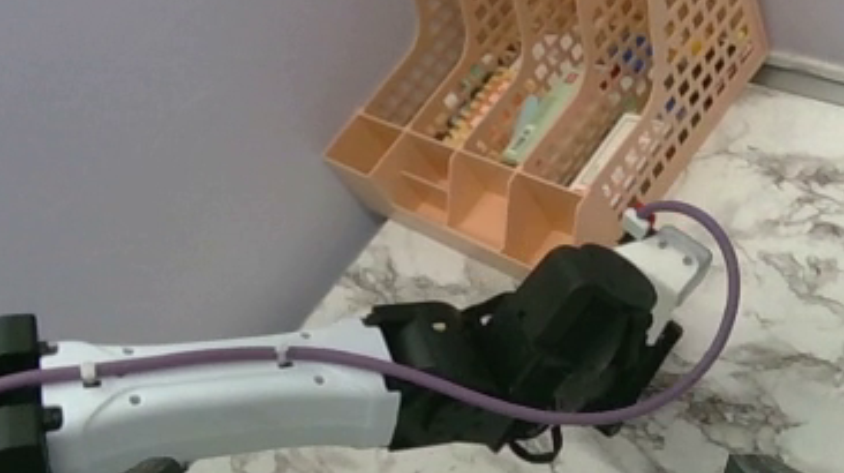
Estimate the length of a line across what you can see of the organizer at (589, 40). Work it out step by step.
Actual size ≈ 36.6 cm
Edges: (415, 2), (763, 60)
Size in the image = √((763 − 415)² + (60 − 2)²) = 353 px
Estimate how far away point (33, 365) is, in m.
0.442
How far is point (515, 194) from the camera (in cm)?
81.8
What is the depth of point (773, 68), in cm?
86.5
